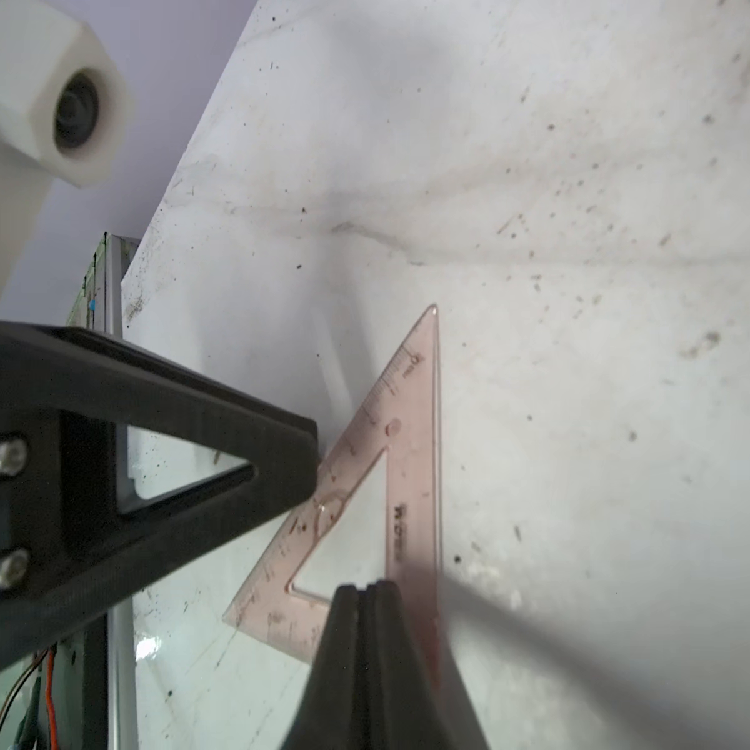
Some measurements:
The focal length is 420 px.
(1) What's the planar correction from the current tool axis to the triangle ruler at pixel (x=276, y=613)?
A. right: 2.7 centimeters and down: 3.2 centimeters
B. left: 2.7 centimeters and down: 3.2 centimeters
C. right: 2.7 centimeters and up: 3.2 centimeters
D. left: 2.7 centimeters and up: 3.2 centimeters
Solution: B
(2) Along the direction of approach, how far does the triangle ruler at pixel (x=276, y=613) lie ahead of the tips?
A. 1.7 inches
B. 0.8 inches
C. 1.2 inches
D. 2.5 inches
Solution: B
